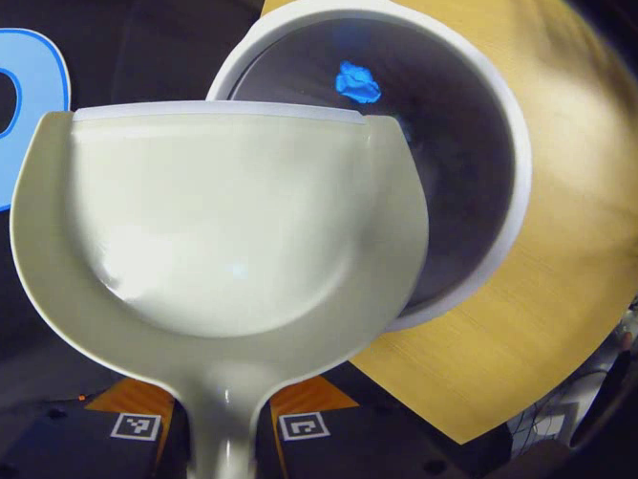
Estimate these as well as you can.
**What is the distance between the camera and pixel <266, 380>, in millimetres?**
102 mm

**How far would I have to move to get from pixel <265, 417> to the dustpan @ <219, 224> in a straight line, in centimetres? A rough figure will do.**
8 cm

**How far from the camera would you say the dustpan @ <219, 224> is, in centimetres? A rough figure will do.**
11 cm

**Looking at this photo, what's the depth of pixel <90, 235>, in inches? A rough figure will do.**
4 in

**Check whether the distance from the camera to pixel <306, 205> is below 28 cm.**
yes

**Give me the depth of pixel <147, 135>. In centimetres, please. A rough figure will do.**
9 cm

